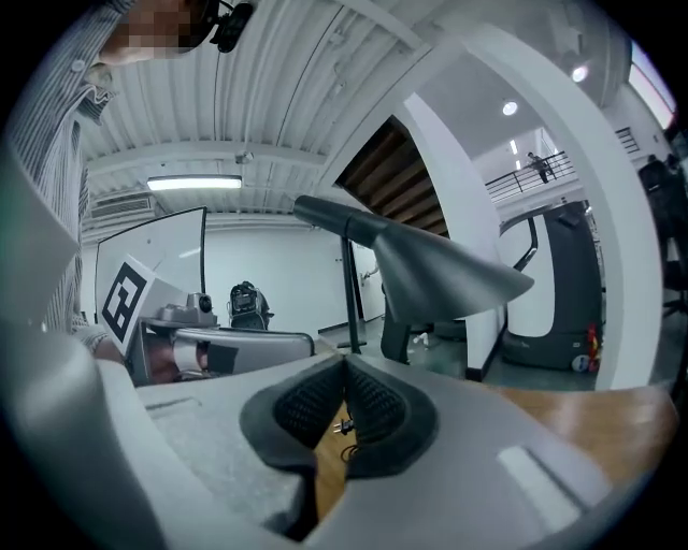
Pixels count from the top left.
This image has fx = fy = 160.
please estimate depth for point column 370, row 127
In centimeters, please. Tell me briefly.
Measured from the camera, point column 370, row 127 is 132.1 cm away.
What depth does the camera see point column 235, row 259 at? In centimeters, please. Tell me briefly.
The camera is separated from point column 235, row 259 by 267.1 cm.
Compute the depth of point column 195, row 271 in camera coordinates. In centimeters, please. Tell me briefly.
Point column 195, row 271 lies at roughly 73.5 cm from the camera.
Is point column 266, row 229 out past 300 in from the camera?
no
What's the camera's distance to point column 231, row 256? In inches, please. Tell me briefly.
Along the camera's viewing axis, point column 231, row 256 is 103.9 in out.
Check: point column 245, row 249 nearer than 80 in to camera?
no
